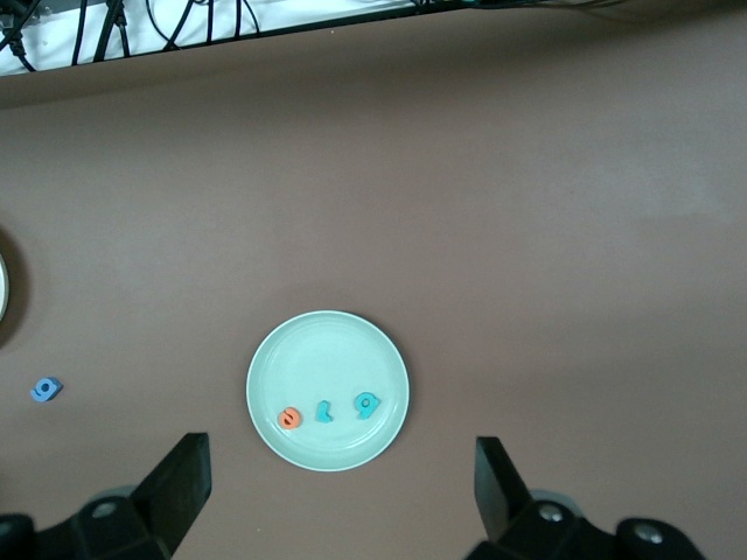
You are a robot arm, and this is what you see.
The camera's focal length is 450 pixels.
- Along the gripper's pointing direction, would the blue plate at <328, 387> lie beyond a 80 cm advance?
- no
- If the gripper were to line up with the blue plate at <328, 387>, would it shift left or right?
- Should be left.
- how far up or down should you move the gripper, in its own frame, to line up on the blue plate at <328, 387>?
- It's 12.0 cm down.
